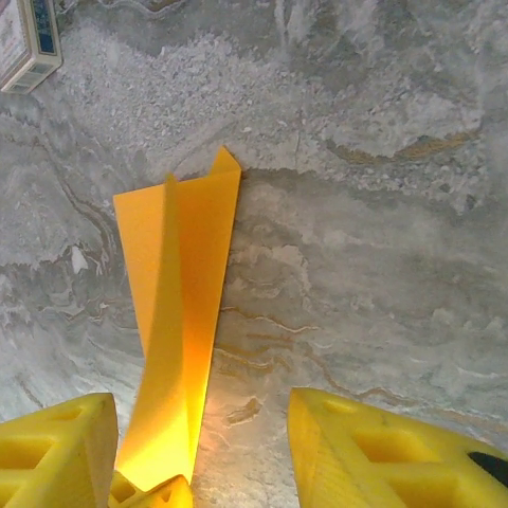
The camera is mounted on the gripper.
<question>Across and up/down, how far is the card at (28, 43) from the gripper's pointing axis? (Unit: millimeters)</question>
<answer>95 millimeters left, 81 millimeters up.</answer>
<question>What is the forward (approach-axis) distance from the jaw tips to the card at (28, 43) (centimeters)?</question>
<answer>About 18.8 centimeters.</answer>
